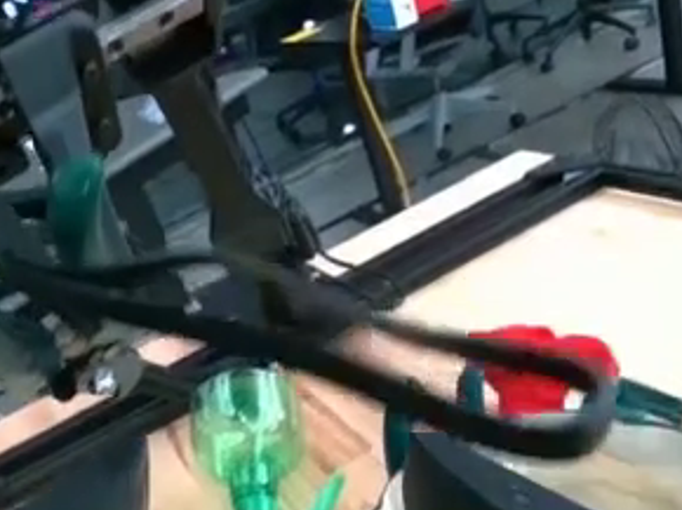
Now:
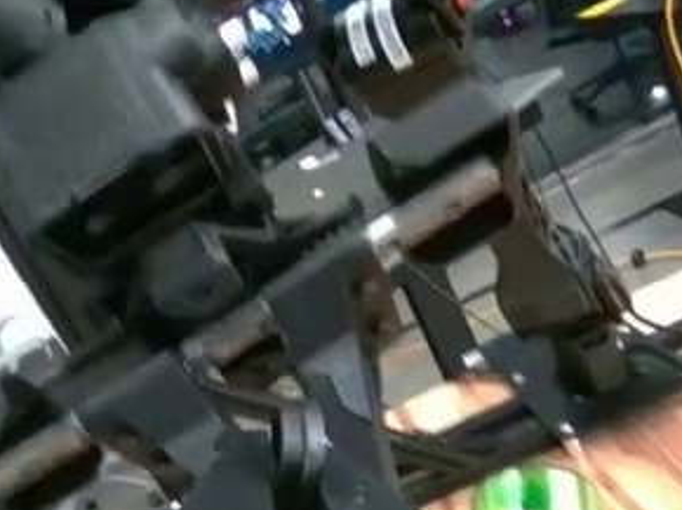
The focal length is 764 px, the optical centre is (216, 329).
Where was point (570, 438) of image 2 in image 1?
[273, 361]
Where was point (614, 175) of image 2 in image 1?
[315, 188]
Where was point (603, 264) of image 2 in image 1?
[297, 205]
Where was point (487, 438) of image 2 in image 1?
[206, 368]
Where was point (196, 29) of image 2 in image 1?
moved
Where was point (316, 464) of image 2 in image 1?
on the gripper
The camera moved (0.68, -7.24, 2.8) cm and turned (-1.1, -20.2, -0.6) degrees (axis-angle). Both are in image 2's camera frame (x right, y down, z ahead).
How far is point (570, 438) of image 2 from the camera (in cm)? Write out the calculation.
In image 1: (273, 361)
Lens distortion: small
Corrected for the turn = (273, 361) rotated by (1.1, 20.2, 0.6) degrees = (563, 351)
Disparity in y = 351 − 438 = -87 px
Pixels from centre = 351 − 329 = 22 px
Depth = (focal length × move down − pixels from centre × move ahead) ÷ disparity = (764 × (-7.24) − 22 × 2.8) ÷ (-87) = (-5531.36 − 61.6) ÷ (-87) = -5592.96 ÷ (-87) = 64.3 cm
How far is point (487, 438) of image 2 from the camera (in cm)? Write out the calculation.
In image 1: (206, 368)
Lens distortion: small
Corrected for the turn = (206, 368) rotated by (1.1, 20.2, 0.6) degrees = (485, 356)
Disparity in y = 356 − 438 = -82 px
Pixels from centre = 356 − 329 = 27 px
Depth = (focal length × move down − pixels from centre × move ahead) ÷ disparity = (764 × (-7.24) − 27 × 2.8) ÷ (-82) = (-5531.36 − 75.6) ÷ (-82) = -5606.96 ÷ (-82) = 68.4 cm
